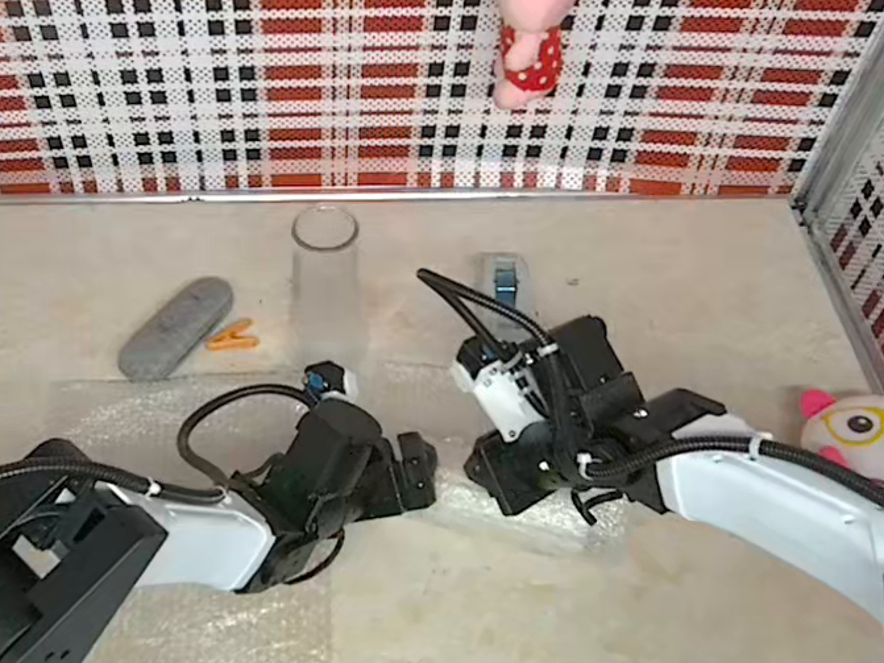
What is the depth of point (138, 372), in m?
1.034
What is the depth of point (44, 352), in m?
1.098
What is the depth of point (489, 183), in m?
1.285
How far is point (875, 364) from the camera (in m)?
1.136
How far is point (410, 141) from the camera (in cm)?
124.5
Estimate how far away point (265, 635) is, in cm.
88.1
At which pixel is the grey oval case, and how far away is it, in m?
(175, 326), 1.074 m
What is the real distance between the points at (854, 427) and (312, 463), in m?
0.559
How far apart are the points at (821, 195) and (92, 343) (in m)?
0.926
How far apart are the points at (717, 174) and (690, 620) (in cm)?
60.2
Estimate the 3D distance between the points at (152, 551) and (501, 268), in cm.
66.7
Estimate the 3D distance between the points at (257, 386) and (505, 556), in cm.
29.6
